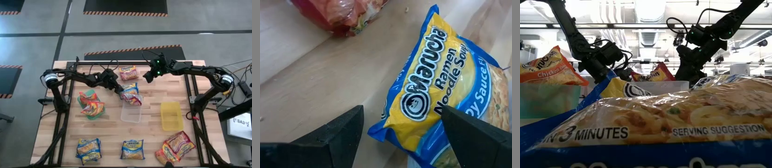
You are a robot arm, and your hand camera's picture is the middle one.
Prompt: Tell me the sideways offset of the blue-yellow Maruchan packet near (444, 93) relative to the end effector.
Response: 0.026 m to the right, more or less.

